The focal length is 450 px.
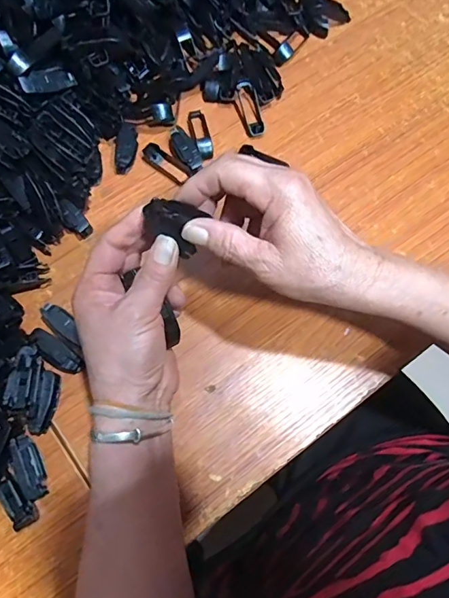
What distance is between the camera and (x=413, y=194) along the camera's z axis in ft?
1.43

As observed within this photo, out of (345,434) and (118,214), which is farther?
(345,434)

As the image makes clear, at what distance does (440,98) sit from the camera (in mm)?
469

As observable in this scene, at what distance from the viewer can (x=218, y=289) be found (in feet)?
1.33

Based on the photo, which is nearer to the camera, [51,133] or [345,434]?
[51,133]

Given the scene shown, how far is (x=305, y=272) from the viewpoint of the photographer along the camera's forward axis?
10.82 inches

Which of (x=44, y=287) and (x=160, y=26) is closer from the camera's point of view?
(x=44, y=287)

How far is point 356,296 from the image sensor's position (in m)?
0.28

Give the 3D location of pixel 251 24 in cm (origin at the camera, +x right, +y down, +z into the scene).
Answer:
(2.8, -28.7, 47.9)

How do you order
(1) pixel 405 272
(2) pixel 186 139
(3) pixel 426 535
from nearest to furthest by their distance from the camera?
(3) pixel 426 535
(1) pixel 405 272
(2) pixel 186 139

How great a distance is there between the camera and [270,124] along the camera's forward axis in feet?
1.50

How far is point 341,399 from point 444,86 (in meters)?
0.35

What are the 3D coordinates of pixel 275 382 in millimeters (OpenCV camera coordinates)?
(44, 73, 381)

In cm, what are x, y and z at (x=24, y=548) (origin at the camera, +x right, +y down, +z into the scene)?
(-15.4, 19.2, 33.8)

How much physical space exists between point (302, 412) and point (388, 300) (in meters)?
0.14

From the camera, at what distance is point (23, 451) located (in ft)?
1.13

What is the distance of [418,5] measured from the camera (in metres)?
0.51

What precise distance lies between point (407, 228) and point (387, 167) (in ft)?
0.22

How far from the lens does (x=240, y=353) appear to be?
15.28 inches

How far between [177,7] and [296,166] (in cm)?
19.4

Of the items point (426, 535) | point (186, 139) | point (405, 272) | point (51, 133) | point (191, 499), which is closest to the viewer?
point (426, 535)

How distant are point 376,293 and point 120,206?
26.0cm

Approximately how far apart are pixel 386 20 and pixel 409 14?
28 millimetres
